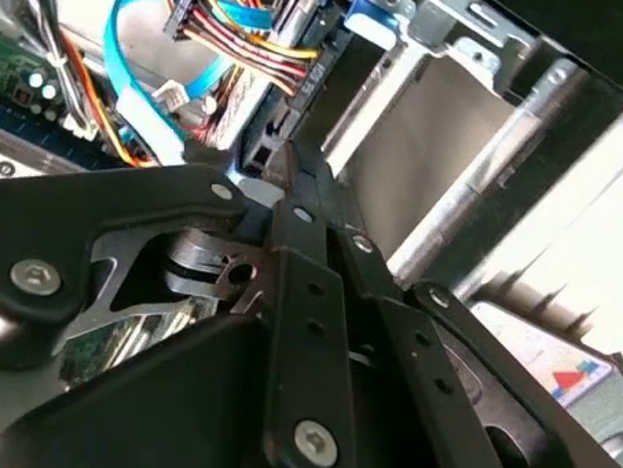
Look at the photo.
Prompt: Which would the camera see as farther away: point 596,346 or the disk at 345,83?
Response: point 596,346

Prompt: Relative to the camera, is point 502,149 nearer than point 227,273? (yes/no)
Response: No

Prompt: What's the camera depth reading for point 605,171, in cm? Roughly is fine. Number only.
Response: 40

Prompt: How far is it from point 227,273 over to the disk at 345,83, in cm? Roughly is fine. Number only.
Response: 10

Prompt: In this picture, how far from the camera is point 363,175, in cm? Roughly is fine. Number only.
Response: 34

